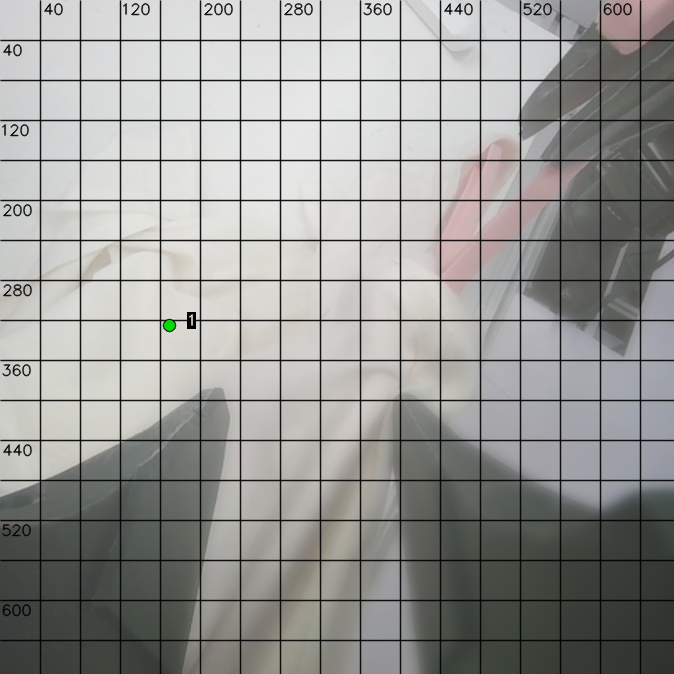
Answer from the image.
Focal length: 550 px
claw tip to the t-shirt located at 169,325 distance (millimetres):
329
